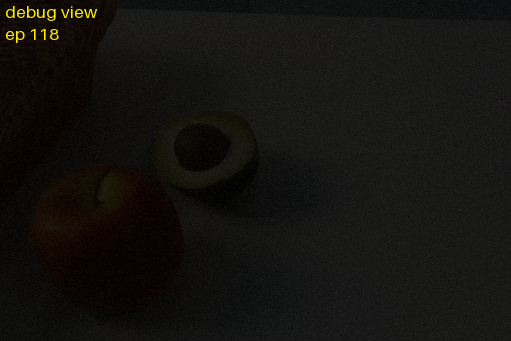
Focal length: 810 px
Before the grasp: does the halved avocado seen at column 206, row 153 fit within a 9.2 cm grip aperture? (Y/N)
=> Y.
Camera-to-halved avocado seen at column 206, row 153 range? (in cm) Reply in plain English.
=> It's roughly 49.8 cm from the lens.
